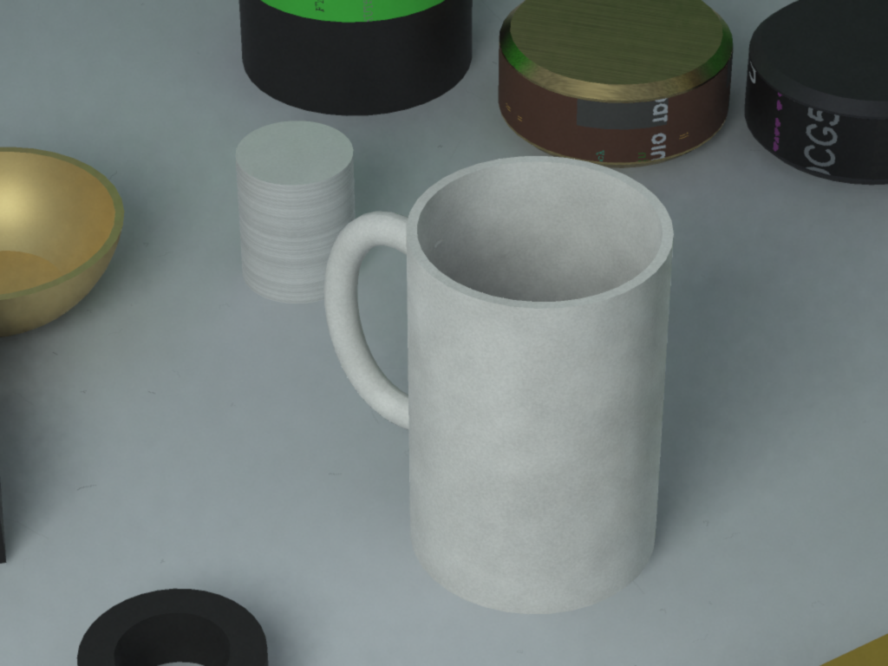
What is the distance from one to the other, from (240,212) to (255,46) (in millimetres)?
124

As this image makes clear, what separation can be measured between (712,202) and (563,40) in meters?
0.081

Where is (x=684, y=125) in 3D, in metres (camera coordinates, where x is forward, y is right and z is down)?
(0.947, 0.086, -0.074)

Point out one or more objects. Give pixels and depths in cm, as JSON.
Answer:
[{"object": "can", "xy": [615, 78], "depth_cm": 93.7}]

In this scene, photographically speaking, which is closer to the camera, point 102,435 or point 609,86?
point 102,435

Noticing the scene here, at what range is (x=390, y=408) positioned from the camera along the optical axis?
31.48 inches

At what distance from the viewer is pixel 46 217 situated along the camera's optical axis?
2.979 feet

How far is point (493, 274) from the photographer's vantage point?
2.560 ft

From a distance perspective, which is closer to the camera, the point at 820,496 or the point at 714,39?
the point at 820,496

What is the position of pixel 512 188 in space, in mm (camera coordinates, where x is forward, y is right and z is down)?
(764, 20, -41)

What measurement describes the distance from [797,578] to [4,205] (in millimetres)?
308

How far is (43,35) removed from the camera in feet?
3.381

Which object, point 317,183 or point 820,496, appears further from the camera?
point 317,183

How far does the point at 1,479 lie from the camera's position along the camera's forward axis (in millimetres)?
818

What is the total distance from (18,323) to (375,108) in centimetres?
18.9

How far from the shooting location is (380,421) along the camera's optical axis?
2.755 ft

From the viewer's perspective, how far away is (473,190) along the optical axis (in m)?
0.759

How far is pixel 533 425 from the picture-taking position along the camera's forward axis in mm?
727
